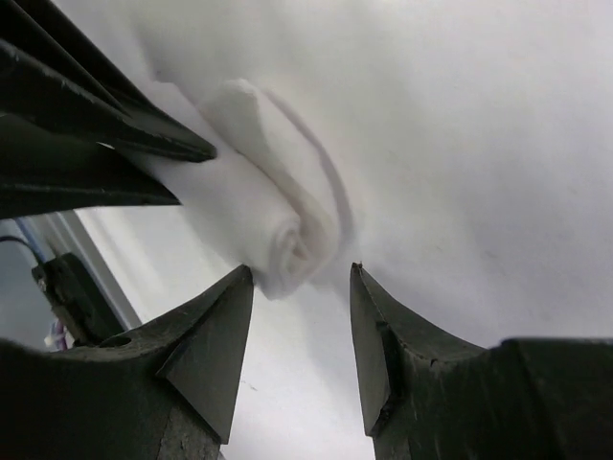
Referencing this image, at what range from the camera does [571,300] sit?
128 millimetres

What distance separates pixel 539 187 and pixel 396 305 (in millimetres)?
63

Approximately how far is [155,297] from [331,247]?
0.515ft

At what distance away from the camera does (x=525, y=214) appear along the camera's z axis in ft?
0.41

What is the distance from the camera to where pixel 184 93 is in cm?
17.3

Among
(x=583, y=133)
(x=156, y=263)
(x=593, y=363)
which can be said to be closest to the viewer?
(x=593, y=363)

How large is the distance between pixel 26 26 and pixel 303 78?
0.286 ft

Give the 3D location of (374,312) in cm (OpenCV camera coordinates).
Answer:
(1.5, 2.2, 9.6)

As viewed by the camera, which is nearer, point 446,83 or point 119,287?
point 446,83

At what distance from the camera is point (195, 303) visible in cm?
10.3

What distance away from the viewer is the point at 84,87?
11.9cm

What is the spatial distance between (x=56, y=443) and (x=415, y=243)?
0.418 ft

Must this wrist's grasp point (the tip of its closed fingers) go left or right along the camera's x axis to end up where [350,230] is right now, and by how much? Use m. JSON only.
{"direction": "right", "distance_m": 0.020}

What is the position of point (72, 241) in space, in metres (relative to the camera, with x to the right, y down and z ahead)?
(-0.180, 0.010, 0.277)

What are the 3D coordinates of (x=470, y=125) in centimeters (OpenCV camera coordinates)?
(5.1, -3.3, 12.2)

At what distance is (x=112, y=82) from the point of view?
13.9 centimetres

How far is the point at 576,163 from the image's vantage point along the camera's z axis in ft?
0.37

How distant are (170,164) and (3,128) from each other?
5.0cm

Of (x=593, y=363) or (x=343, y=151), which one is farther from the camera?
(x=343, y=151)

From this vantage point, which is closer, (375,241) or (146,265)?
(375,241)

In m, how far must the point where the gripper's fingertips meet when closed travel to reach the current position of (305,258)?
0.007

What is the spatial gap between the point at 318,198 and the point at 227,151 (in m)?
0.04

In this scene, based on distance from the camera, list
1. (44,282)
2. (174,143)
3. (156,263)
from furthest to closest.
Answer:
(44,282) → (156,263) → (174,143)

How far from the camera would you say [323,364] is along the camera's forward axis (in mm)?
203

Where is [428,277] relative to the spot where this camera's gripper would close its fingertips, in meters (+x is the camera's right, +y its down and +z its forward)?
(0.051, 0.001, 0.002)

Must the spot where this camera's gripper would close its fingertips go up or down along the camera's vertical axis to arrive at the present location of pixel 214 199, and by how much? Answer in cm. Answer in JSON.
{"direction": "up", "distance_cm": 2.9}

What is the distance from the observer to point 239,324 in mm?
124
